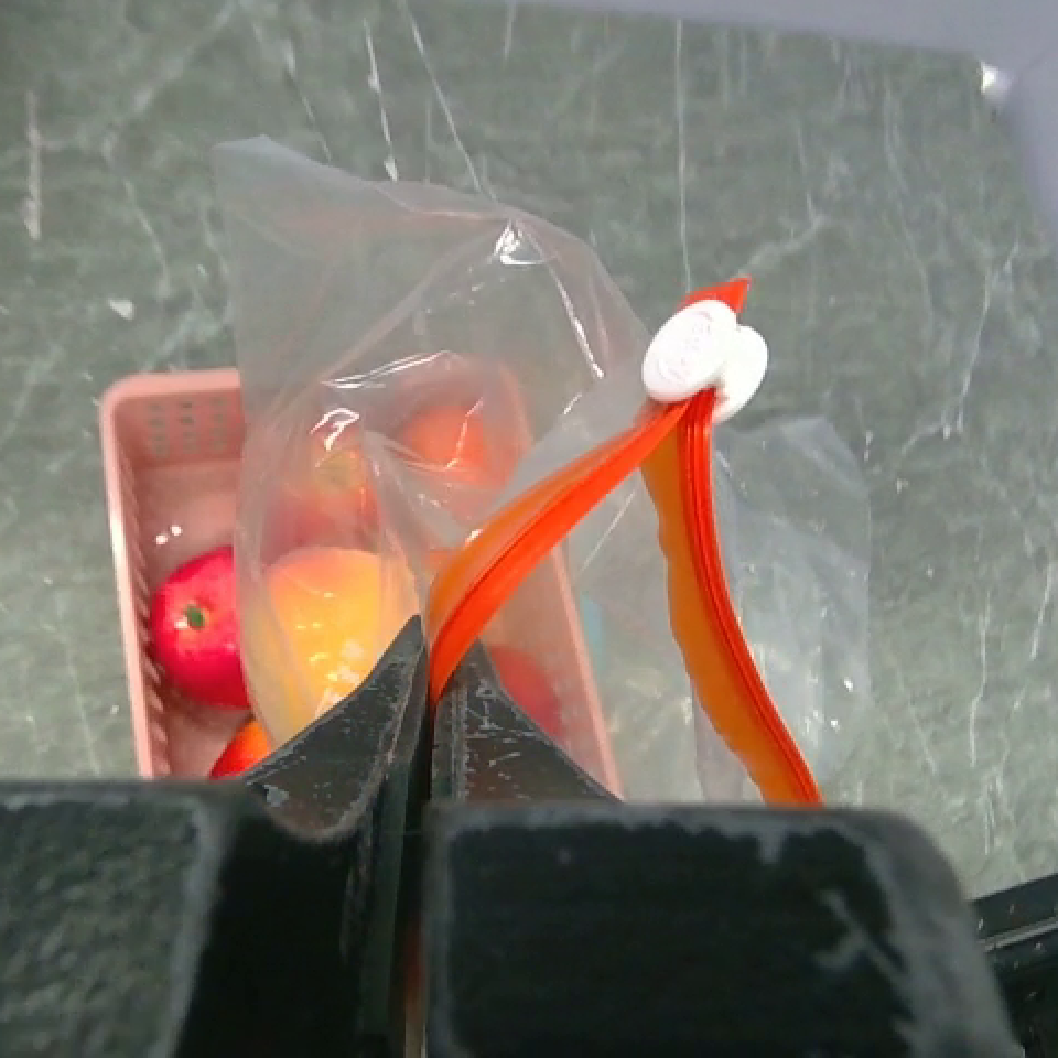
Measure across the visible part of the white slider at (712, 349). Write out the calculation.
Actual span ≈ 1.3 cm
Edge pixels: (690, 395), (731, 312)
Span in the image = √((731 − 690)² + (395 − 312)²) = 93 px
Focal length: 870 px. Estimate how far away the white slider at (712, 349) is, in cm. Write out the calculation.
Depth = focal length × actual span ÷ span in the image = 870 × 1.3 ÷ 93 = 12.2 cm
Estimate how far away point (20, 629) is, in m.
0.433
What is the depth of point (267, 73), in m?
0.581
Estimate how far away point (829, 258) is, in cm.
68.3
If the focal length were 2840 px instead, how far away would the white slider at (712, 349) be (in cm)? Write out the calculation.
Depth = focal length × actual span ÷ span in the image = 2840 × 1.3 ÷ 93 = 39.7 cm
